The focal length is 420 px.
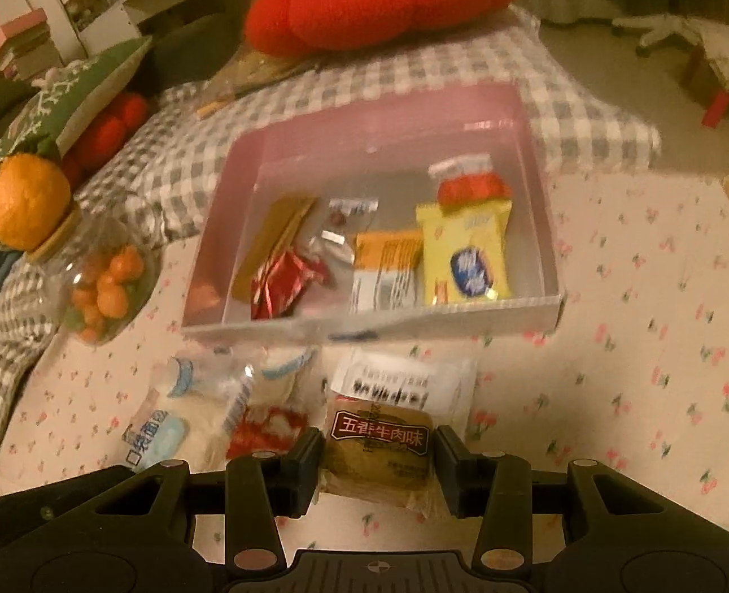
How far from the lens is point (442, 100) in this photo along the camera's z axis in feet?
1.043

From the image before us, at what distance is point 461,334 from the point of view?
0.247 metres

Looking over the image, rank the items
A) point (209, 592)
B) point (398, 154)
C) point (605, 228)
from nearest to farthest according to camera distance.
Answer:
point (209, 592)
point (605, 228)
point (398, 154)

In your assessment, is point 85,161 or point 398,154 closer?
point 398,154

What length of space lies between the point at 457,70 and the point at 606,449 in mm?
347

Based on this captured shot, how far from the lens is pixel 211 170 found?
1.363ft

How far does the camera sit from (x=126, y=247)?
0.403m

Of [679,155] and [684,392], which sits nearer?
[684,392]

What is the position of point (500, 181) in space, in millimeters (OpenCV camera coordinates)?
(92, -80, 271)

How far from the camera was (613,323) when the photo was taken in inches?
8.85

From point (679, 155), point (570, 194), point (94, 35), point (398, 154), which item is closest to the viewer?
point (570, 194)

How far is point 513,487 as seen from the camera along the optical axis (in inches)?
3.03

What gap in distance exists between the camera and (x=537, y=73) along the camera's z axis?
13.31 inches

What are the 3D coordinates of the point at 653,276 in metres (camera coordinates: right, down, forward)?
(0.193, -0.018, 0.235)

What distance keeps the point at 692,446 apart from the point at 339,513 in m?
0.196

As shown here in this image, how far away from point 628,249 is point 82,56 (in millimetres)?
1663

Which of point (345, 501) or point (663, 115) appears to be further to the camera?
point (663, 115)

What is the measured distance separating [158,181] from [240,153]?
0.138m

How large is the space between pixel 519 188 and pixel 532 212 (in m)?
0.025

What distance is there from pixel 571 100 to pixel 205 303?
354 mm

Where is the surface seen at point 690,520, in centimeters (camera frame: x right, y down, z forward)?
(5.7, 3.8, 4.9)

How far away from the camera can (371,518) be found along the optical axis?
0.197m

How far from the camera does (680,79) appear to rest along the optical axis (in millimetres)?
978
